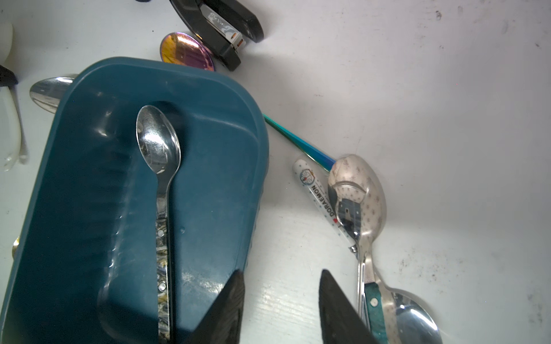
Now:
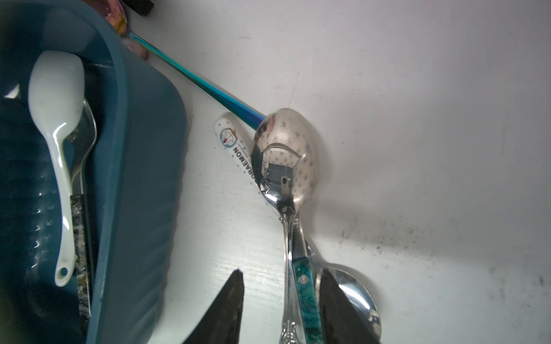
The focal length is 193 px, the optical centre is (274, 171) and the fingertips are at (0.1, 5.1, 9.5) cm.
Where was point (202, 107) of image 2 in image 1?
[278, 148]
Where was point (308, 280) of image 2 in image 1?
[378, 303]
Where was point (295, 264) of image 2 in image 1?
[367, 288]
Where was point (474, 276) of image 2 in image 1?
[515, 301]
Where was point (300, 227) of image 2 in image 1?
[369, 256]
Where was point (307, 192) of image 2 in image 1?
[376, 226]
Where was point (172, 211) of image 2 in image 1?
[251, 237]
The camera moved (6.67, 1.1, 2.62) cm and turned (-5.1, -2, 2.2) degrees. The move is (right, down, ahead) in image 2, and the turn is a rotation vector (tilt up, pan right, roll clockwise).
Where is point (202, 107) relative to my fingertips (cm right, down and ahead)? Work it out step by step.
In image 1: (278, 148)
Lens distortion: small
Corrected for the turn = (278, 148) rotated by (5.1, 2, -2.2) degrees = (284, 130)
Disparity in x = 284 - 202 = 82 px
Pixels from centre = 284 - 274 = 10 px
Depth = (focal length * move right - pixels from centre * move ahead) / disparity = (193 * 6.67 - 10 * 2.62) / 82 = (1287.31 - 26.2) / 82 = 1261.11 / 82 = 15.4 cm
Right of the camera ≈ -5.8 cm
Down from the camera ≈ -4.8 cm
From the fingertips = (right, down, depth) - fingertips = (-5.8, -4.8, 15.4) - (0.1, 5.1, 9.5) = (-5.9, -9.9, 5.9) cm
If I closed now, would that point be between the fingertips? no
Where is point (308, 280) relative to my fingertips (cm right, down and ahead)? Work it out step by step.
In image 1: (378, 303)
Lens distortion: small
Corrected for the turn = (378, 303) rotated by (5.1, 2, -2.2) degrees = (386, 277)
Disparity in x = 386 - 308 = 78 px
Pixels from centre = 386 - 274 = 112 px
Depth = (focal length * move right - pixels from centre * move ahead) / disparity = (193 * 6.67 - 112 * 2.62) / 78 = (1287.31 - 293.44) / 78 = 993.87 / 78 = 12.7 cm
Right of the camera ≈ 2.2 cm
Down from the camera ≈ 6.6 cm
From the fingertips = (right, down, depth) - fingertips = (2.2, 6.6, 12.7) - (0.1, 5.1, 9.5) = (2.1, 1.5, 3.2) cm
If I closed now, would that point be between the fingertips? no
